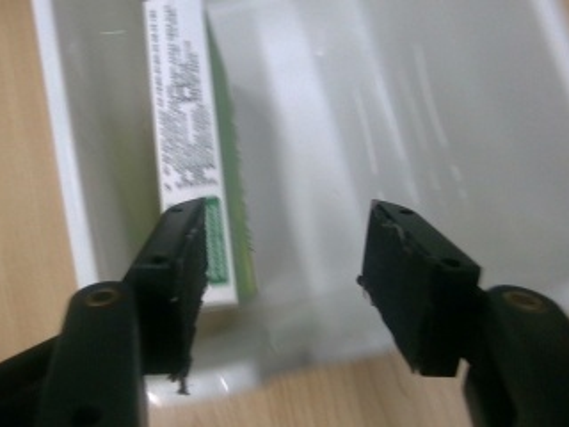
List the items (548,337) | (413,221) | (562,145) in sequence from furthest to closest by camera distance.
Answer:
(562,145)
(413,221)
(548,337)

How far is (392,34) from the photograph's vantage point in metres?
0.28

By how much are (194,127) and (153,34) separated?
4.4 centimetres

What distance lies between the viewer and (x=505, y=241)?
0.846 ft

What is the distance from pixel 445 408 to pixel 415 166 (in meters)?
0.15

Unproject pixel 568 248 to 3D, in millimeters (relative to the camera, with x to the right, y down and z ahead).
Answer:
(177, 22, 259)

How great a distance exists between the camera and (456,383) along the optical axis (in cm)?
24.4

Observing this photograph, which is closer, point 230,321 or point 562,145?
point 230,321

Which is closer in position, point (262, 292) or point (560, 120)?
point (262, 292)

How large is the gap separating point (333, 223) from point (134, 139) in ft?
0.48

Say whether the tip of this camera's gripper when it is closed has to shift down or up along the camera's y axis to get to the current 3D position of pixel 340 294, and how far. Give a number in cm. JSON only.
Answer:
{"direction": "down", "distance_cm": 4.3}

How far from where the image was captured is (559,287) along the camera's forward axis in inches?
10.09

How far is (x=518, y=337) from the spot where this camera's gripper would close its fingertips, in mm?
63

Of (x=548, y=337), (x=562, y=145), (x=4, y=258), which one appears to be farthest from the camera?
(x=562, y=145)

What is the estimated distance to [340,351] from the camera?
0.24m

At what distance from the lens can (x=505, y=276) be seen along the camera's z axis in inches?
10.04

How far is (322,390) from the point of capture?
0.787 feet

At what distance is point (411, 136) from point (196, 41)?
16.4 cm

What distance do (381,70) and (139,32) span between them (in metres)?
0.17

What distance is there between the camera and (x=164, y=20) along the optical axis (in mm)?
157

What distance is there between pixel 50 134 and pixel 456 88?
28.1 cm

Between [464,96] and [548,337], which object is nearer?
[548,337]

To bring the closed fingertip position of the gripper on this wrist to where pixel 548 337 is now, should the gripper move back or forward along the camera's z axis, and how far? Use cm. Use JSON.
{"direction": "back", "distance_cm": 4.8}

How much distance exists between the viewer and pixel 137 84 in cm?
26.3

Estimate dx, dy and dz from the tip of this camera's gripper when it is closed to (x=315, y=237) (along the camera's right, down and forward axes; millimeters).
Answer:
(21, 7, 140)

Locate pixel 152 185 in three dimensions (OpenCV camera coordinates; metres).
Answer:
(-0.090, -0.019, 0.253)

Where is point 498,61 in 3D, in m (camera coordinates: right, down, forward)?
(0.144, -0.103, 0.275)
